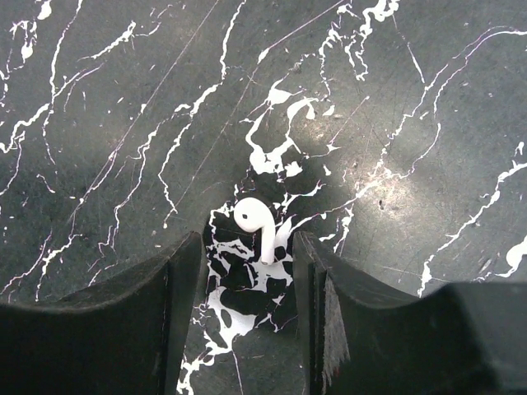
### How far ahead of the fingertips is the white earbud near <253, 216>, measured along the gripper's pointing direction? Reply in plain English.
Moving straight along its axis, the tool tip reaches the level of the white earbud near <253, 216> after 1.1 cm.

